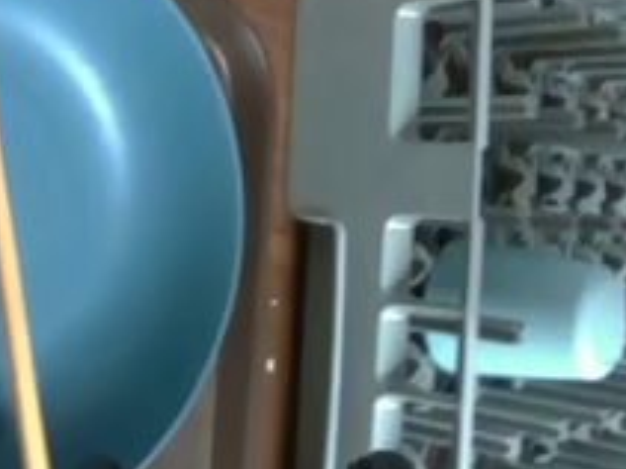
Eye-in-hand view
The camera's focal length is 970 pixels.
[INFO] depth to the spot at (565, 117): 629 millimeters
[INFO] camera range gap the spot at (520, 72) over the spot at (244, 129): 172 millimeters
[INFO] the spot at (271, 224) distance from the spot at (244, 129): 48 millimeters
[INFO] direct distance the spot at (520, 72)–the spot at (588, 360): 198 millimeters
